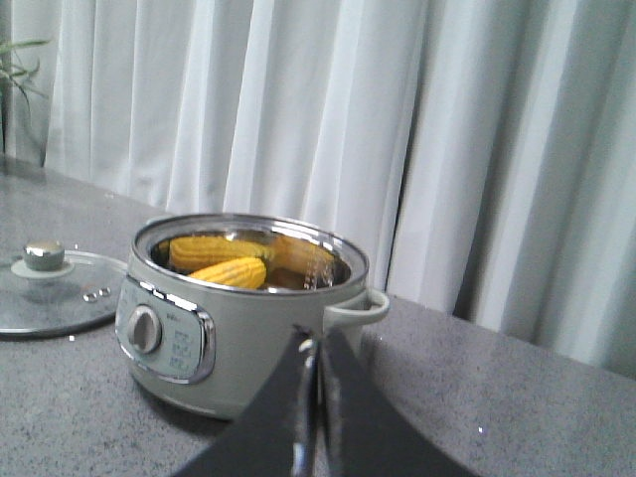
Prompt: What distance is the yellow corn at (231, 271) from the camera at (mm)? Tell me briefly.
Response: The depth of the yellow corn at (231, 271) is 518 millimetres.

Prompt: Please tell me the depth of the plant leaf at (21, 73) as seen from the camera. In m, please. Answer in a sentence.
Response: Seen from the camera, the plant leaf at (21, 73) lies at a depth of 1.259 metres.

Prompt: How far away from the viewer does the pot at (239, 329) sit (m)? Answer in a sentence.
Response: In camera coordinates, the pot at (239, 329) has a depth of 0.397 metres.

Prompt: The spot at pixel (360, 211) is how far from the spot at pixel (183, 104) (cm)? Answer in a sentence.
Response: In the real scene, the spot at pixel (183, 104) and the spot at pixel (360, 211) are separated by 47.7 centimetres, point to point.

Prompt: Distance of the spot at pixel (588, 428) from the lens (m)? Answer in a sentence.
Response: The spot at pixel (588, 428) is at a depth of 0.517 metres.

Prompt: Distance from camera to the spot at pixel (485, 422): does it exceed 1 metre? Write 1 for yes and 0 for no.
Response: 0

